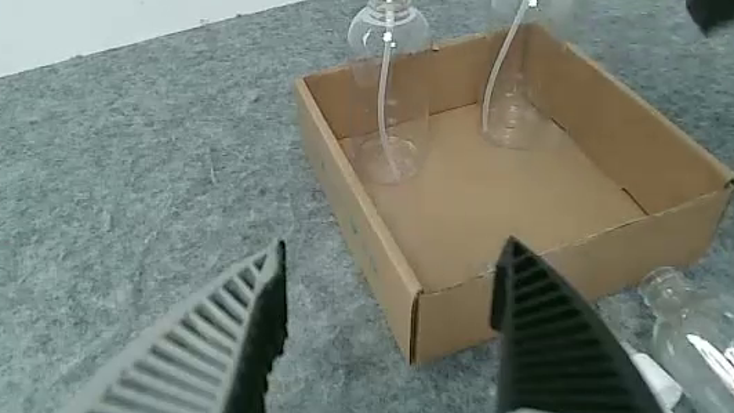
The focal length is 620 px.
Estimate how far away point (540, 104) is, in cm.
37.3
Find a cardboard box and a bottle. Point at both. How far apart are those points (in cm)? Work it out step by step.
Cardboard box: pixel (620, 196), depth ≈ 32.5 cm
Bottle: pixel (389, 44), depth ≈ 29.9 cm
Offset in the image plane ≈ 14.2 cm
Depth offset = 32.5 - 29.9 = 2.6 cm
Total distance = √(offset in the image plane² + depth offset²) = √(14.2² + 2.6²) = 14.4 cm
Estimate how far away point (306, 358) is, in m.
0.256
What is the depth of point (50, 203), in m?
0.329
